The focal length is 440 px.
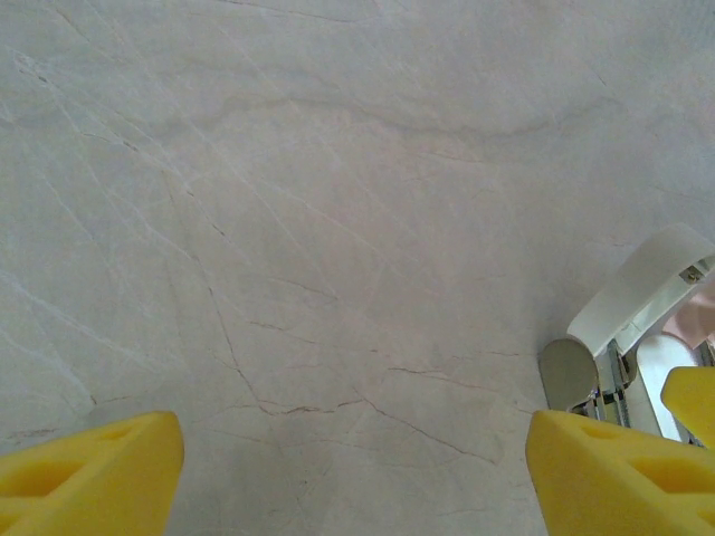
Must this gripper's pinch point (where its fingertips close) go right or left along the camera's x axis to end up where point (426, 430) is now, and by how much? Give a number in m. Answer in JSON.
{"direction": "right", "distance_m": 0.026}

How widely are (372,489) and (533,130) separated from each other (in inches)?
7.63

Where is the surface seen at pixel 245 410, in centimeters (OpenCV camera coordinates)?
(-3.3, 4.4, 13.5)

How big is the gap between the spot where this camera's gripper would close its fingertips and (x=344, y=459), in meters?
0.06

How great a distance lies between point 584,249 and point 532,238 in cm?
3.6

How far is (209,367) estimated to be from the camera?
13.4 centimetres

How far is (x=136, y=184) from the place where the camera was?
0.14 m

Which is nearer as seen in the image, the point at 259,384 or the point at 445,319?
the point at 259,384

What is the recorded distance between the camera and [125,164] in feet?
0.46

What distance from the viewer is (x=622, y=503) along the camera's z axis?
6.2 centimetres

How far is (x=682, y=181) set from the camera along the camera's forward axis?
11.10 inches

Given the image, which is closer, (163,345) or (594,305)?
(163,345)

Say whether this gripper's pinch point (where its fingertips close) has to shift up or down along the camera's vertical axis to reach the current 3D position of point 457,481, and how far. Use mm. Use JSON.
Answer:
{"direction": "down", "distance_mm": 42}

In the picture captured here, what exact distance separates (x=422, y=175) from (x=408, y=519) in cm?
13.4

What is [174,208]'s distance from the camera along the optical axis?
14.3cm

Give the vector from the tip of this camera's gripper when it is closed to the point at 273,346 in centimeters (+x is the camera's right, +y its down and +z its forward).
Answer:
(-2.6, -1.0, 5.1)

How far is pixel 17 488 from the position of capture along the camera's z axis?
0.222 feet

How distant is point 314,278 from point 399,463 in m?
0.07

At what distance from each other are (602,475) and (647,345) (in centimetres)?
17.6

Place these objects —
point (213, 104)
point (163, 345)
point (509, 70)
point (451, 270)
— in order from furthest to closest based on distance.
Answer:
1. point (509, 70)
2. point (451, 270)
3. point (213, 104)
4. point (163, 345)

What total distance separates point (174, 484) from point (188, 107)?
12.3cm

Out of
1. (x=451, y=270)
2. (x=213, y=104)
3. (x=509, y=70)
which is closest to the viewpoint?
(x=213, y=104)

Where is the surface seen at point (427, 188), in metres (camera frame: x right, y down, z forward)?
(0.033, -0.035, 0.190)

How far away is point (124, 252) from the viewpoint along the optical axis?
133mm

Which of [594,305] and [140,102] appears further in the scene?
[594,305]

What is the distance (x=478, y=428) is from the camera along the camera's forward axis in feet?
0.55

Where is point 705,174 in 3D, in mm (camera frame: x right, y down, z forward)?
(243, -65, 297)
